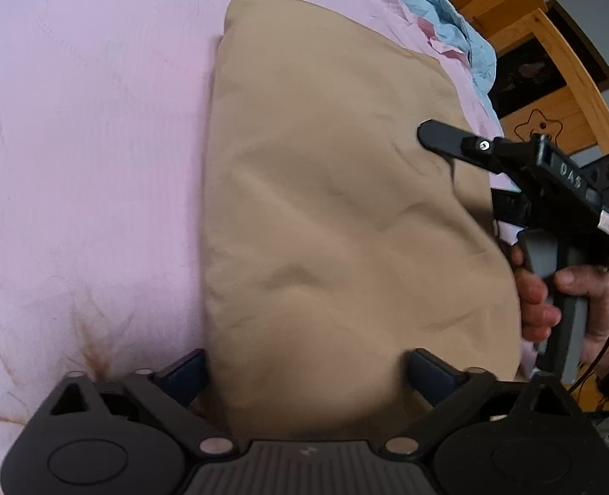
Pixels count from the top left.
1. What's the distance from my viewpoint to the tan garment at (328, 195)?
6.0 in.
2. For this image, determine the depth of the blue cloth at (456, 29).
17.1 in.
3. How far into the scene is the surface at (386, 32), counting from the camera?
13.4 in.
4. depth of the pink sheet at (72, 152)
5.0 in.
